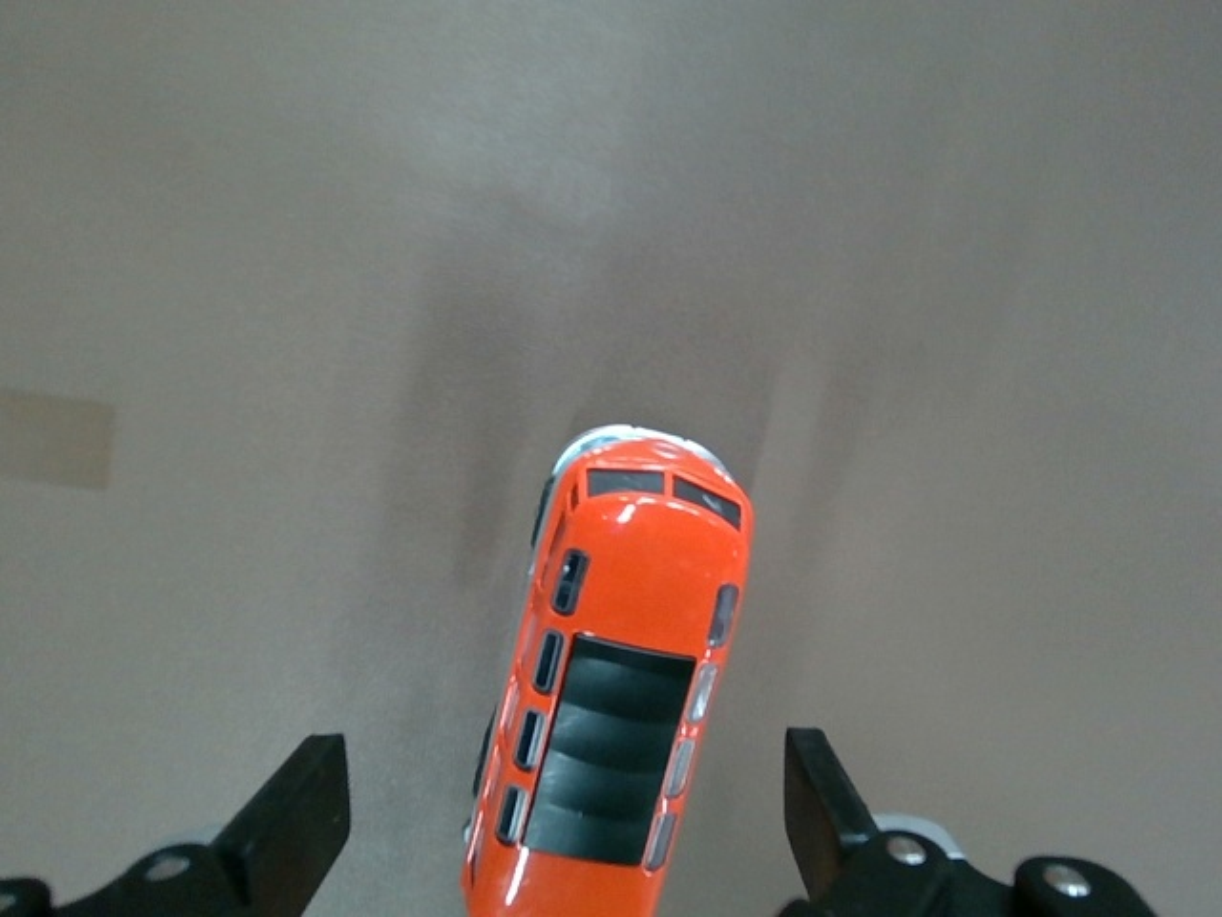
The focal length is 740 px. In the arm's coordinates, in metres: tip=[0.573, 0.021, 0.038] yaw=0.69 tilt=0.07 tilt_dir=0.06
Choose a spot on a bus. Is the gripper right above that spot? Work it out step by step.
Bus: at (621, 688)
Going straight down, the gripper lands at: (570, 746)
Error right in the picture ≈ 0.012 m
Error up in the picture ≈ 0.015 m
Picture right, in the arm's axes = (cos(yaw), sin(yaw)) = (cos(0.69), sin(0.69)) = (0.771, 0.637)
Picture up, in the arm's axes = (-sin(yaw), cos(yaw)) = (-0.637, 0.771)
Move = error right × picture right + error up × picture up = 0.012 × (0.771, 0.637) + 0.015 × (-0.637, 0.771) = (0.000, 0.019) m
New position = tip + move = (0.573, 0.021) + (0.000, 0.019) = (0.573, 0.040) m
Length of the move = √(0.000² + 0.019²) = 0.019 m
Lined up (within 0.02 m)? 0.019 < 0.02, so yes
